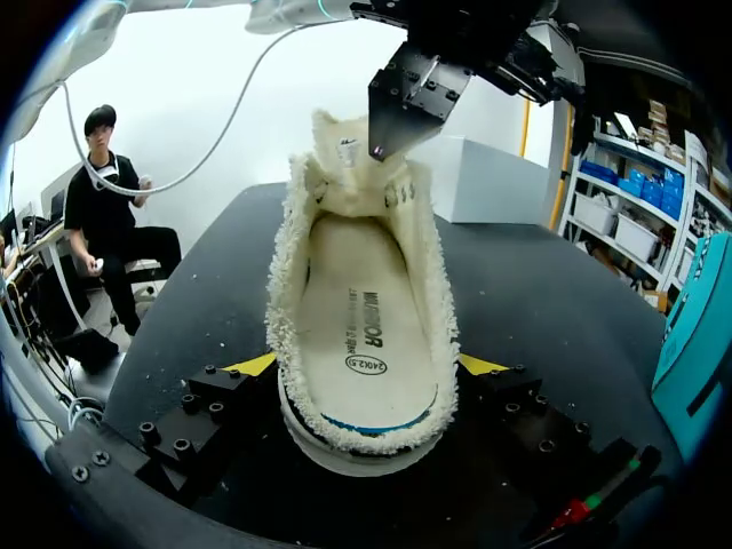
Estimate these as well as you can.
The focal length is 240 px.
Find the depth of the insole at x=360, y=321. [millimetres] 123 mm.
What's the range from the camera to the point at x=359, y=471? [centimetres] 6 cm.
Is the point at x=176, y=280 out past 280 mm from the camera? No.
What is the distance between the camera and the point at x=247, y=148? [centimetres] 113 cm.
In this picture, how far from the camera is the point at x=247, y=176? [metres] 1.23 m.
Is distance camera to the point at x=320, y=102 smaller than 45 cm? No.
